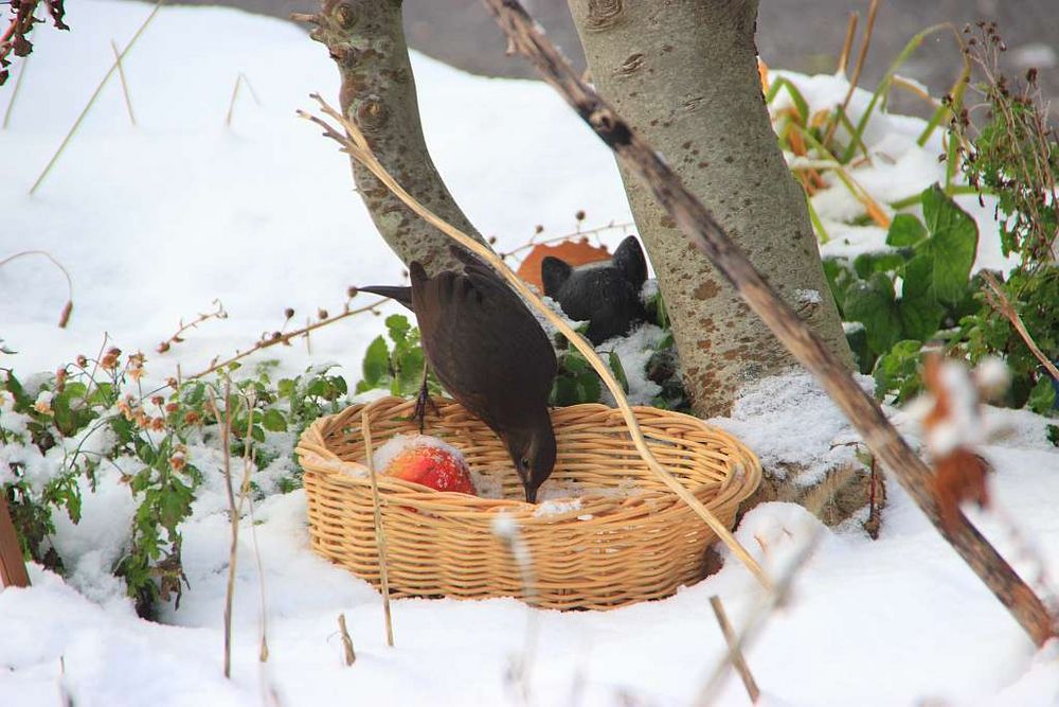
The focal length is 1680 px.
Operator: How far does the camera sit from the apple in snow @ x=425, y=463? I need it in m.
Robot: The camera is separated from the apple in snow @ x=425, y=463 by 1.30 m.
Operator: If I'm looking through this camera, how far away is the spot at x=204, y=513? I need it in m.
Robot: The estimated depth of the spot at x=204, y=513 from the camera is 1.41 m.
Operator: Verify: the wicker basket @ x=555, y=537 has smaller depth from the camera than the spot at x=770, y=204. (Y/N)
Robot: Y
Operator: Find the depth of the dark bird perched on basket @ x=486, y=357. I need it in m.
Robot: Seen from the camera, the dark bird perched on basket @ x=486, y=357 lies at a depth of 1.31 m.
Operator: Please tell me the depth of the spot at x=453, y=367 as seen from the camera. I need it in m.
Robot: Relative to the camera, the spot at x=453, y=367 sits at a depth of 1.33 m.
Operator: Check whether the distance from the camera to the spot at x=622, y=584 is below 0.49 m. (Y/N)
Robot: N
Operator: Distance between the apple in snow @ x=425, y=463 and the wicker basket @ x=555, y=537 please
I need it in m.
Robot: The distance of the apple in snow @ x=425, y=463 from the wicker basket @ x=555, y=537 is about 0.15 m.
